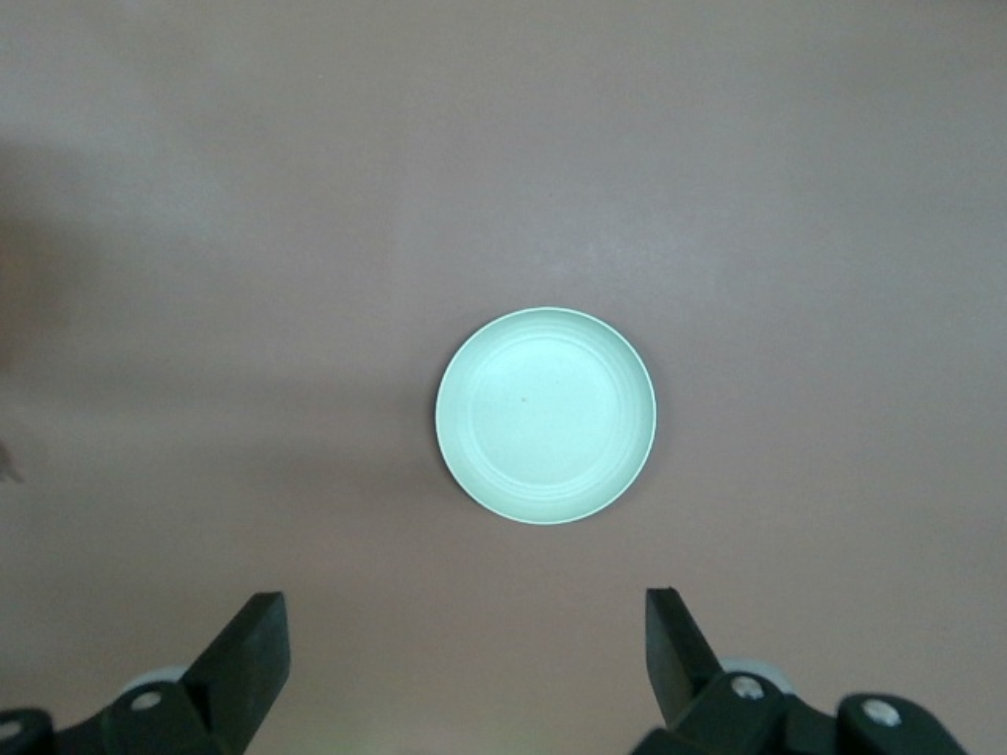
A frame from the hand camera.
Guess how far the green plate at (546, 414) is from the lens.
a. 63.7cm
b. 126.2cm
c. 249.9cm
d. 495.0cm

a.

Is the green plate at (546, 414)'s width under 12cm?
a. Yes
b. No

b.

